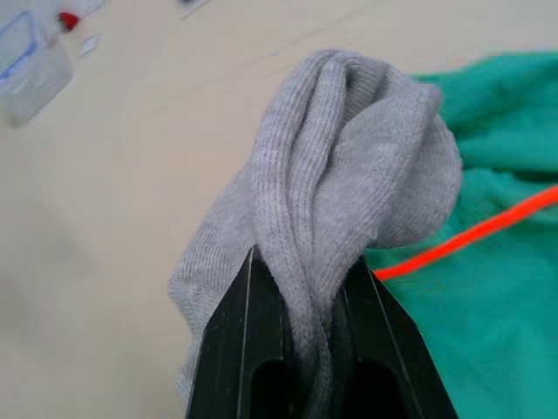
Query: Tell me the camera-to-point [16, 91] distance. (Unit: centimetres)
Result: 53.3 centimetres.
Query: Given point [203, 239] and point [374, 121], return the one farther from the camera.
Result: Point [203, 239].
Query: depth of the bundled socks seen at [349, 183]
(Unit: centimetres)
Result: 7.4 centimetres.
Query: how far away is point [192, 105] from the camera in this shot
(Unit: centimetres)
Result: 37.8 centimetres.
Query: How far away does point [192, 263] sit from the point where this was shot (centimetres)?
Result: 11.5 centimetres.
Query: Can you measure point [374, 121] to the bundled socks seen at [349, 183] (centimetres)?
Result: 1.9 centimetres.
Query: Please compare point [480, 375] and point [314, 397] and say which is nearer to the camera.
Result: Point [314, 397].
